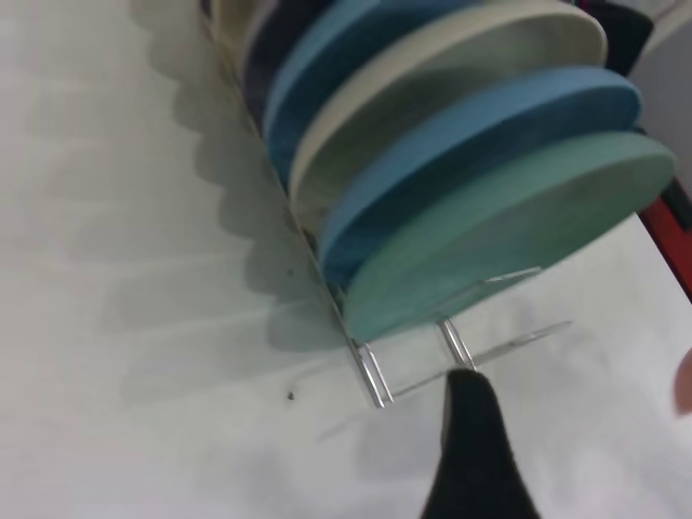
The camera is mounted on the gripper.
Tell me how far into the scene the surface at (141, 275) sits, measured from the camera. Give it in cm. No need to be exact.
35 centimeters
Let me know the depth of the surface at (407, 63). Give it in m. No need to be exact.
0.31 meters
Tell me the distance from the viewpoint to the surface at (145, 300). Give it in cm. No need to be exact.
34 centimeters
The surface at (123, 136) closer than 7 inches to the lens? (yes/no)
no
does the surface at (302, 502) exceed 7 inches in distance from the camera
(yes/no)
yes
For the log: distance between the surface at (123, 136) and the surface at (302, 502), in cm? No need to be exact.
22 centimeters
